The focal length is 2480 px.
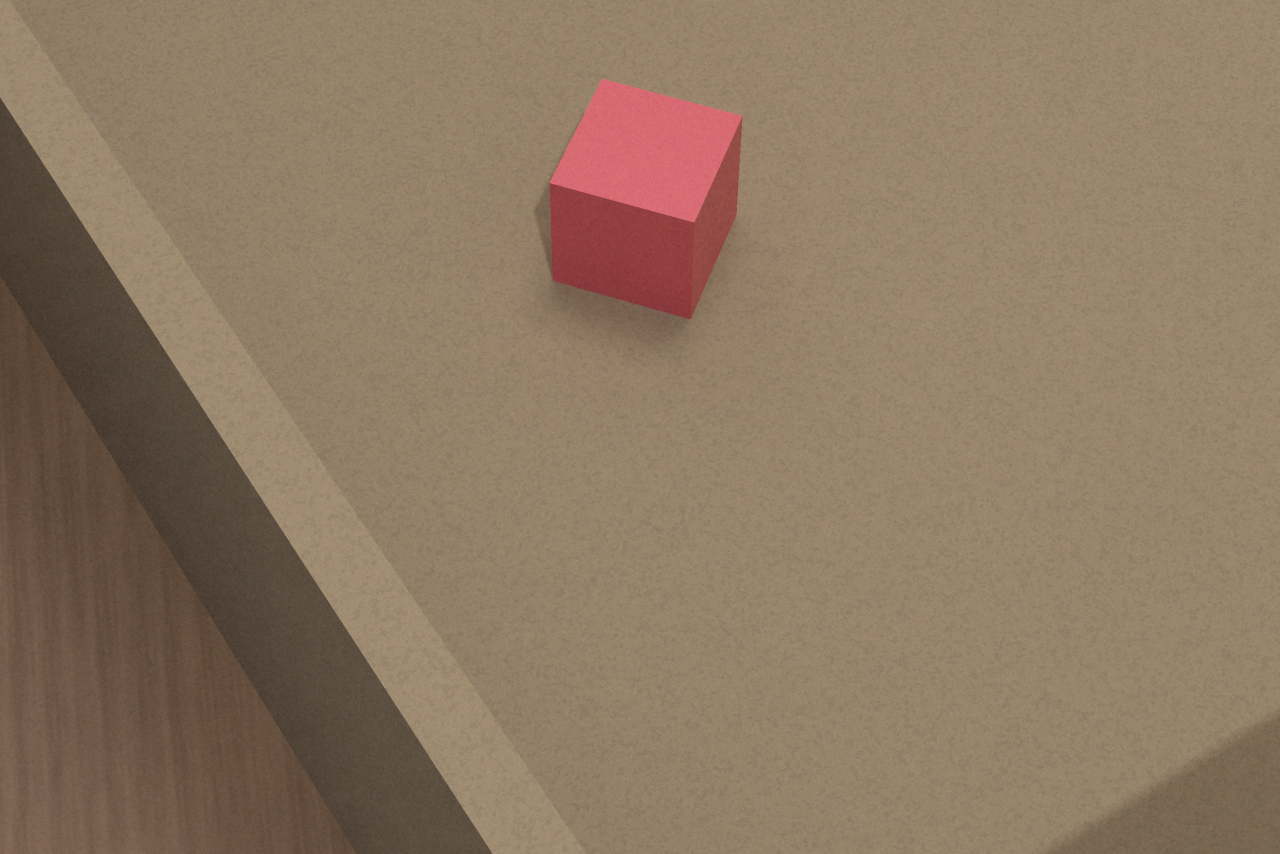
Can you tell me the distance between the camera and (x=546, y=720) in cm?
35.8

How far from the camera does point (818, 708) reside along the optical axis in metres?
0.359

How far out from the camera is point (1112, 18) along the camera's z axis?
1.453 ft

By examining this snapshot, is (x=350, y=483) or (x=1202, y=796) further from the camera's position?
(x=350, y=483)

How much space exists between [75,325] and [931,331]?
0.135 metres

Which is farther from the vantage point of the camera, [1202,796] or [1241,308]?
[1241,308]

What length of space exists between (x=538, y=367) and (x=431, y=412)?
0.062 feet

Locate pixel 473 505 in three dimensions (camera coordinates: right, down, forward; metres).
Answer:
(-0.025, 0.012, 0.380)

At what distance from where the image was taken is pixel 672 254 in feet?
1.280

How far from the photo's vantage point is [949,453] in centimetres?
38.6

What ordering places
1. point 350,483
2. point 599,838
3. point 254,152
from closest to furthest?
point 599,838 → point 350,483 → point 254,152

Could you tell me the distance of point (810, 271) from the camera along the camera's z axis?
40.8 cm

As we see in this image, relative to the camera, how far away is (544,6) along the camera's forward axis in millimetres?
444

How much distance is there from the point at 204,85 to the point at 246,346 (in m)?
0.059

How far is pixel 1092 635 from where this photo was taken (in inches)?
14.44

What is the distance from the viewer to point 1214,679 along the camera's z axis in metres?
0.363

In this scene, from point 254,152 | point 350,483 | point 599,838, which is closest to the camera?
point 599,838

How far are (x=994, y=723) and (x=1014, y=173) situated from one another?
0.107m

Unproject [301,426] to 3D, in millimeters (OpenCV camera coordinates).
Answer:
(-53, 0, 388)

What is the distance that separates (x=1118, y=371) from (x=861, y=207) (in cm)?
5.2

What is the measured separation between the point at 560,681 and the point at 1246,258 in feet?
0.453

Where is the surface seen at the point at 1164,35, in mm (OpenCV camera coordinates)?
(93, -69, 440)
